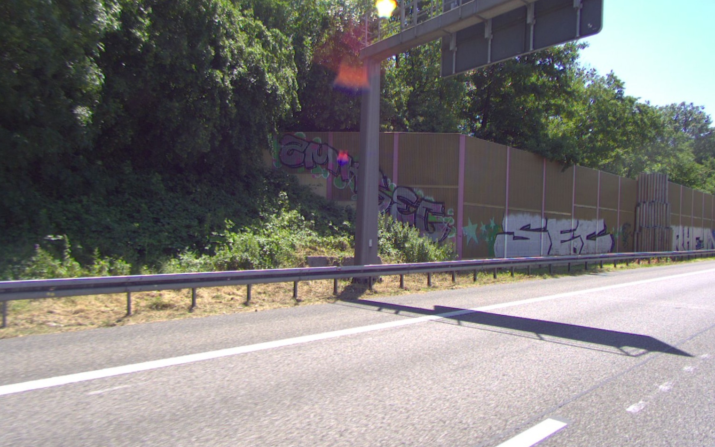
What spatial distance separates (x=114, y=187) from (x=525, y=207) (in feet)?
65.8

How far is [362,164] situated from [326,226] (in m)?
3.15

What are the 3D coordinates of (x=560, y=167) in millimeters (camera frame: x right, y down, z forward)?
(11838, -3115, 28178)

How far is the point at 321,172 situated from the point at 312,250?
276 inches

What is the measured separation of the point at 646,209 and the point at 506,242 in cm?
2019

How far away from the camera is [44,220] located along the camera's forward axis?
33.7 ft

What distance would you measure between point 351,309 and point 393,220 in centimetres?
1019

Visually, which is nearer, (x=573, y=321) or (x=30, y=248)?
(x=573, y=321)

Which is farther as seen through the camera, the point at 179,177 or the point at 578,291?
the point at 179,177

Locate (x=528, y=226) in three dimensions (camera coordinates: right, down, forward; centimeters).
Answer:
(910, 17, 2558)

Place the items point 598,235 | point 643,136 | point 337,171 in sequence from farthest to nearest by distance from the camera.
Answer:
point 643,136 > point 598,235 > point 337,171

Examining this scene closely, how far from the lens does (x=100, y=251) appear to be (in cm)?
1103

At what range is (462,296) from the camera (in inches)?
473

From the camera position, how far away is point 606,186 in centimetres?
3288

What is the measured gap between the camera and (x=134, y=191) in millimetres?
13945

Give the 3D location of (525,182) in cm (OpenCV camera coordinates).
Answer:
(886, -206, 2533)

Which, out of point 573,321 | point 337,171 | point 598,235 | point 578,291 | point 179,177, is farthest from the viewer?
point 598,235

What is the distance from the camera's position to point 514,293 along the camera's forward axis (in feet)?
41.2

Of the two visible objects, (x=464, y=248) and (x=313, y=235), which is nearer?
(x=313, y=235)

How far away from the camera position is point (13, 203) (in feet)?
34.0

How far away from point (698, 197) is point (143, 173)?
47.5 meters

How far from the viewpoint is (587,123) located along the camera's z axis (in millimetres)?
46843

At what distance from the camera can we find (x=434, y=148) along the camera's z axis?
21409 millimetres
